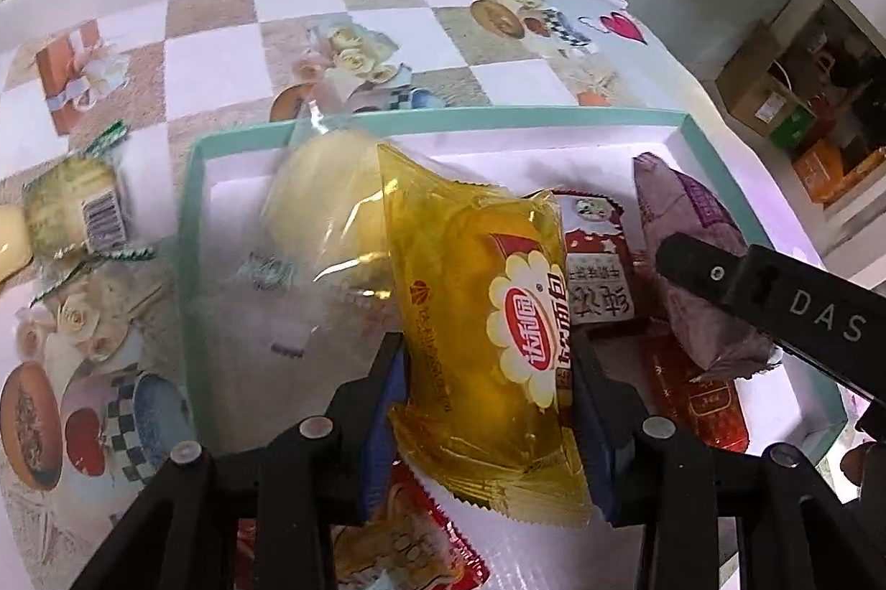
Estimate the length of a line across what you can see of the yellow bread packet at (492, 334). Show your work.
Real span: about 4.0 cm
Opposite edges: (406, 344), (569, 327)
Apparent span = sqrt((569 - 406)^2 + (344 - 327)^2) = 164 px
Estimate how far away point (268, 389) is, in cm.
13.9
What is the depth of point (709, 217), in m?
0.162
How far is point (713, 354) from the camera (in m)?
0.138
